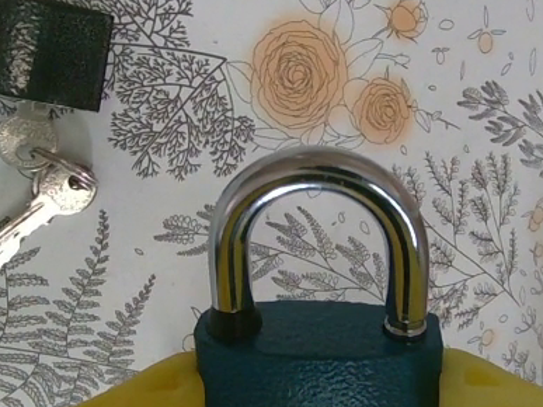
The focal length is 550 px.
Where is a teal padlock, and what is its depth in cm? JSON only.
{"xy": [322, 388], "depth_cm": 7.9}
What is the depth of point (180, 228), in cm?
18.7
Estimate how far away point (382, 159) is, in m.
0.228
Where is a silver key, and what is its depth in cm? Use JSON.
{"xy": [66, 191], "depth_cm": 16.4}
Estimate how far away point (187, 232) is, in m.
0.189
